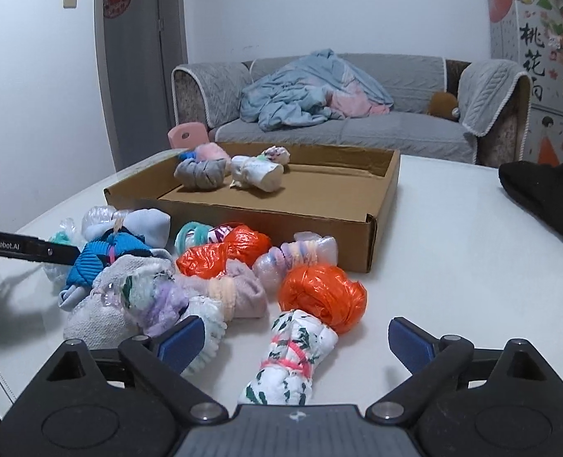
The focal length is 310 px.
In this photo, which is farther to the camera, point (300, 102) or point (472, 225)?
point (300, 102)

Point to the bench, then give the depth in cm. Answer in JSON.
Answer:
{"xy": [464, 278], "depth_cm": 21.6}

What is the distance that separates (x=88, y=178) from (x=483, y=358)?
1.663 m

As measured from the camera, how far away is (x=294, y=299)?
17.4 centimetres

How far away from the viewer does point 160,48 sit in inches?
72.51

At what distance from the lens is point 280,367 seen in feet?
0.434

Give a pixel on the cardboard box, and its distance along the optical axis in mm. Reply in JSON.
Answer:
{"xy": [257, 212], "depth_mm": 243}

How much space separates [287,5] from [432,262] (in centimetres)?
197.5

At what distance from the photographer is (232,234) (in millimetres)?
232

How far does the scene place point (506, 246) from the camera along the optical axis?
250 mm

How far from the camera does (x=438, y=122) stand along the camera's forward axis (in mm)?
1233

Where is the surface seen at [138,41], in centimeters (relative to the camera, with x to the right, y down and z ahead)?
(-105.4, -138.5, 176.3)

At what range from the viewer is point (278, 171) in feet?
1.230

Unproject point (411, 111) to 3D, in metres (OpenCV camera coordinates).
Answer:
(0.704, -0.658, 1.503)

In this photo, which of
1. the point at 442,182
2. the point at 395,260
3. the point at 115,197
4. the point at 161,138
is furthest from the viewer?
the point at 161,138

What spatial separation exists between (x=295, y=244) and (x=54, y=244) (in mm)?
207

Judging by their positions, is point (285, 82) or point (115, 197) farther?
point (285, 82)

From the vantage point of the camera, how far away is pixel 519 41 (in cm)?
86.6

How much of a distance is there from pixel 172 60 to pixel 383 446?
2381mm
